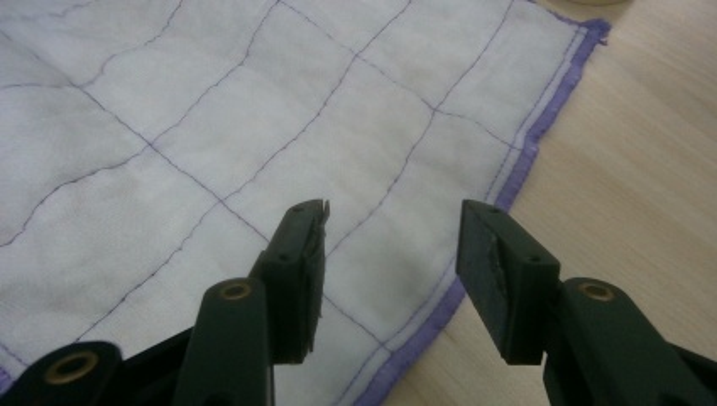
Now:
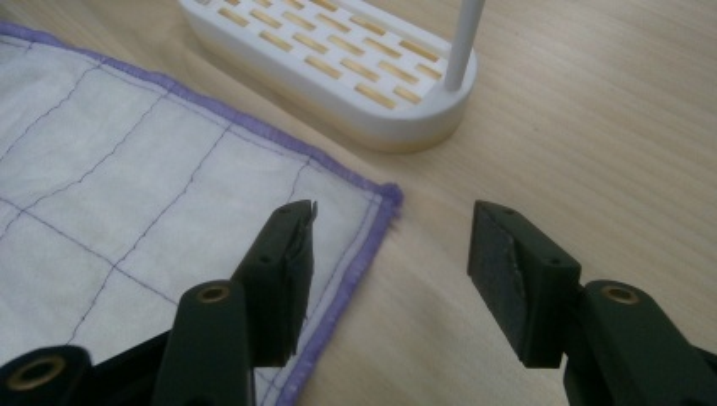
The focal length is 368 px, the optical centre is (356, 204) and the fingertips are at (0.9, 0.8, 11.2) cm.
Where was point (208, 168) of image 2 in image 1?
out of view
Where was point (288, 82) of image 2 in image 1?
out of view
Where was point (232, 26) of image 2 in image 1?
out of view
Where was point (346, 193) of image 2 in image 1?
[553, 25]
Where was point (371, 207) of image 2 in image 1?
[576, 36]
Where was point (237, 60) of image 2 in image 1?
out of view
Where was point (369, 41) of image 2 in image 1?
out of view
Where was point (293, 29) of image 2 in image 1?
out of view
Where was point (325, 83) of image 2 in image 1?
out of view
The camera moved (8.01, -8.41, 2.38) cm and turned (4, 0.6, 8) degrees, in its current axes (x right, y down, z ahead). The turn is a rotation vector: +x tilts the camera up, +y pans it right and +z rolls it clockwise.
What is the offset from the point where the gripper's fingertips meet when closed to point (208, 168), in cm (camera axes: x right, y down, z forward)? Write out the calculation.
Same point in image 1: out of view, so can't triangulate
Depth: about 17.0 cm
Right of the camera = (x - centre x) * depth / focal length = (208 - 356) * 17.0 / 368 = -6.8 cm
Down from the camera = (y - centre y) * depth / focal length = (168 - 204) * 17.0 / 368 = -1.7 cm
Offset = (right, down, depth) - fingertips = (-6.8, -1.7, 17.0) - (0.9, 0.8, 11.2) = (-7.7, -2.5, 5.8) cm
Between the fingers? no
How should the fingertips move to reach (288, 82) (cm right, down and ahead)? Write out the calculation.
Same point in image 1: out of view, so can't triangulate
Depth: about 17.2 cm
Right of the camera = (x - centre x) * depth / focal length = (288 - 356) * 17.2 / 368 = -3.2 cm
Down from the camera = (y - centre y) * depth / focal length = (82 - 204) * 17.2 / 368 = -5.7 cm
Offset = (right, down, depth) - fingertips = (-3.2, -5.7, 17.2) - (0.9, 0.8, 11.2) = (-4.1, -6.5, 6.0) cm
Between the fingers? no
